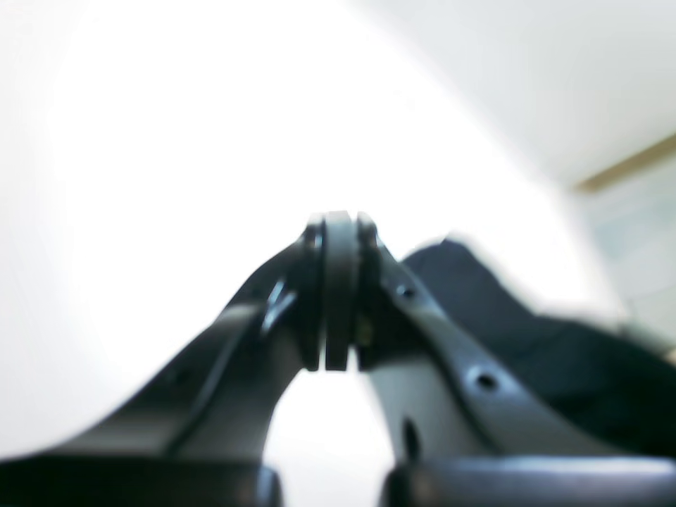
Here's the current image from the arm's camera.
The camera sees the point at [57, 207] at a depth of 28 centimeters.
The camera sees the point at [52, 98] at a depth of 31 centimeters.
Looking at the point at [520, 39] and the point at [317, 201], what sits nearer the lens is the point at [317, 201].
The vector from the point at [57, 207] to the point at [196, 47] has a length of 24 centimeters.
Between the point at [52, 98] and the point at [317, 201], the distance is 25 centimeters.
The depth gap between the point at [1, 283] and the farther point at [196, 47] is 17 centimeters.
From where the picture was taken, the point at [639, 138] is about 72 centimeters away.
